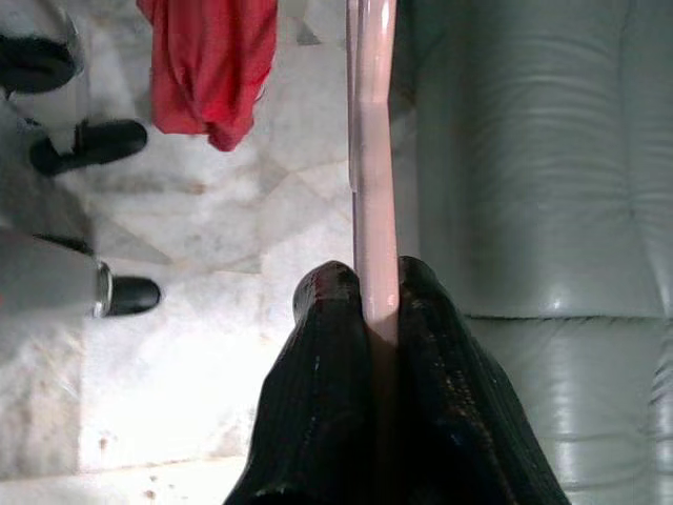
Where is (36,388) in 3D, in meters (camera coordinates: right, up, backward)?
(-0.468, -0.221, -0.658)

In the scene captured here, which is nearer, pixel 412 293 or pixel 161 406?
pixel 412 293

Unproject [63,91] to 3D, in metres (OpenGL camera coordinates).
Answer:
(-0.299, 0.172, -0.463)

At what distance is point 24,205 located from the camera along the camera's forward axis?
0.686m

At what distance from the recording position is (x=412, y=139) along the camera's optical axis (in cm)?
89.5

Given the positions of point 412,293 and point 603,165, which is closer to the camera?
point 412,293

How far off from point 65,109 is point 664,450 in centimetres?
89.0

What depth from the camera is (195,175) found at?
0.766 meters

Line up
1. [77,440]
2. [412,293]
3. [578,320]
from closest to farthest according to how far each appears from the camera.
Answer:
[412,293] < [578,320] < [77,440]

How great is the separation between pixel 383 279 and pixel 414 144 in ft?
2.841

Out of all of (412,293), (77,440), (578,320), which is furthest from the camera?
(77,440)

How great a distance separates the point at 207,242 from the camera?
0.758 metres

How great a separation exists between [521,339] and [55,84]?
0.620 meters

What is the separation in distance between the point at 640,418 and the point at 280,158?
0.695 m

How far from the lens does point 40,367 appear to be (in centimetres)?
66.3

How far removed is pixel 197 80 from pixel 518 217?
425mm

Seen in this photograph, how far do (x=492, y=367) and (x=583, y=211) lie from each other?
0.569 m

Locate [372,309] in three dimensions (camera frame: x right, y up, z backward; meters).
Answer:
(0.006, -0.011, -0.072)

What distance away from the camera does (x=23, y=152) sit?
0.697 meters

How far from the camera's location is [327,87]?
2.818ft

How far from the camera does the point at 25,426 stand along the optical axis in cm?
65.0

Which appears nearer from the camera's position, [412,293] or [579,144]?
[412,293]

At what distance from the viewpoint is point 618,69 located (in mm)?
587
